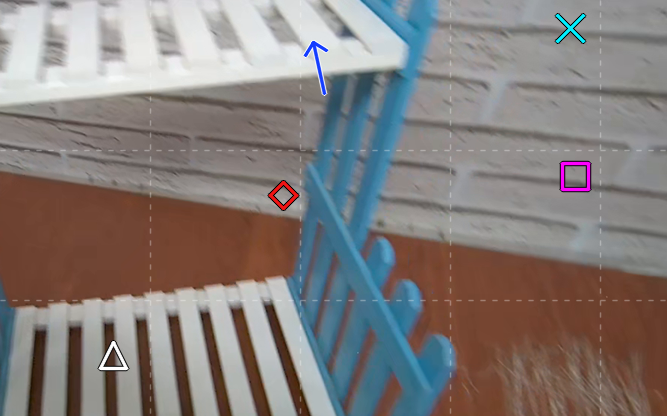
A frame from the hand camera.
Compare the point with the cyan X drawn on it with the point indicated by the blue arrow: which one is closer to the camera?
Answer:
The point indicated by the blue arrow
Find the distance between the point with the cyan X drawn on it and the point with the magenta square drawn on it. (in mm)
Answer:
146 millimeters
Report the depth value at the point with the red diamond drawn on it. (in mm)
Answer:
656 millimeters
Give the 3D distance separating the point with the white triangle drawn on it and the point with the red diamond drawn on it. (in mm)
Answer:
300 millimeters
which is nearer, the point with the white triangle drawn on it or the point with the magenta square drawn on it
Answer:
The point with the white triangle drawn on it
